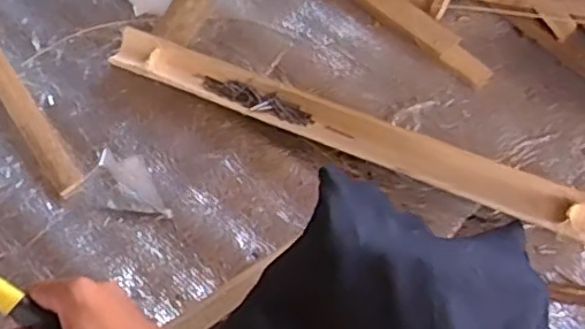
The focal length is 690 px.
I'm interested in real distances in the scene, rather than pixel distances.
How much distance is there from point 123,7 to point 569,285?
21.76 inches

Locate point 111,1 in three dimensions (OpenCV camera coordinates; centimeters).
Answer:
(-21.5, -19.3, 79.8)

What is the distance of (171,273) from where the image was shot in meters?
0.67

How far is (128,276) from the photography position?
0.67 meters

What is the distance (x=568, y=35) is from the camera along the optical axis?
76.2 cm

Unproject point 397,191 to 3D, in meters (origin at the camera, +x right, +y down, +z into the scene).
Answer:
(0.104, 0.026, 0.703)

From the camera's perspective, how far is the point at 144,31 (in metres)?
0.78

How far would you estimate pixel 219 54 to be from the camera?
77.5cm

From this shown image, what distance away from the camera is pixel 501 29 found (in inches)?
30.42

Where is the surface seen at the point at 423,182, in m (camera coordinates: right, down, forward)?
(0.125, 0.017, 0.685)

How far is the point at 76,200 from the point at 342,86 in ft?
0.99

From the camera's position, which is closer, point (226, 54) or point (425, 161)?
point (425, 161)

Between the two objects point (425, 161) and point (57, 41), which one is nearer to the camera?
point (425, 161)

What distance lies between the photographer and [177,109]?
29.54 inches

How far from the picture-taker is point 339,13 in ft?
2.58

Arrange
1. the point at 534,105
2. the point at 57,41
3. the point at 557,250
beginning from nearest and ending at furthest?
1. the point at 557,250
2. the point at 534,105
3. the point at 57,41

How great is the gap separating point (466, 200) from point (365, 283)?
0.873ft

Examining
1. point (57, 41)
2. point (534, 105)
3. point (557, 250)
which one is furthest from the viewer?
point (57, 41)

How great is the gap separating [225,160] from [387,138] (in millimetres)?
167

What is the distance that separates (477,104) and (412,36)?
9.9 centimetres

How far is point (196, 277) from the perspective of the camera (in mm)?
668

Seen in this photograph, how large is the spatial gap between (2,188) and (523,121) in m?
0.54

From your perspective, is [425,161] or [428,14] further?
[428,14]
